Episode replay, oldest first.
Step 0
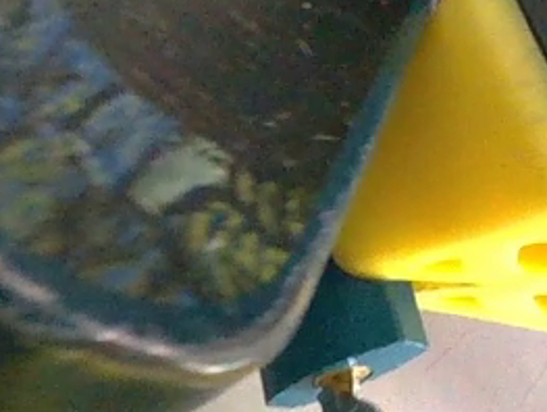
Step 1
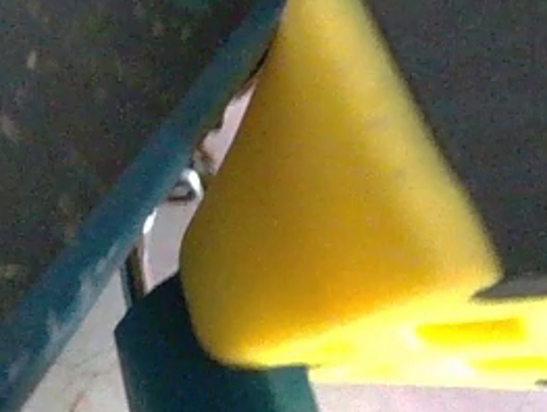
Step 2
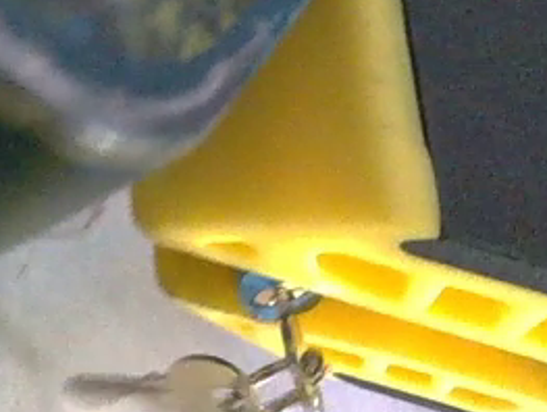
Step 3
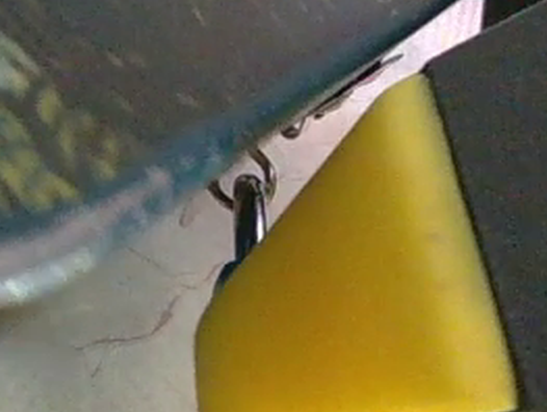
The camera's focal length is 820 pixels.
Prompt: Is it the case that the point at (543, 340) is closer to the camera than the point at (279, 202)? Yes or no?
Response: Yes

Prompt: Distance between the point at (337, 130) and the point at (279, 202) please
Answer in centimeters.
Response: 5.7cm

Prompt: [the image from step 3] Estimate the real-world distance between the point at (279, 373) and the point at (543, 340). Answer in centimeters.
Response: 2.7cm

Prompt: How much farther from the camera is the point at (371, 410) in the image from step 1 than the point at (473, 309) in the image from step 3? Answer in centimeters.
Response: 10.1cm

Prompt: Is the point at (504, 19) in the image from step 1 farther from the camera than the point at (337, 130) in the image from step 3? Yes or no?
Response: No

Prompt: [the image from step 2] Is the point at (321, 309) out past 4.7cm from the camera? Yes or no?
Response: Yes

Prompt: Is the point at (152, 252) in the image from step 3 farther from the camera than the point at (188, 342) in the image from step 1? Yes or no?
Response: Yes

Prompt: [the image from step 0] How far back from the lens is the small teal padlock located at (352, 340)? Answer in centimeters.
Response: 9.8cm

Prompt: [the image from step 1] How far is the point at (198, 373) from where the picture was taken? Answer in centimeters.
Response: 8.6cm

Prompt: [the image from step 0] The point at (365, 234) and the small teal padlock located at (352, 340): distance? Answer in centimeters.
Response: 1.3cm

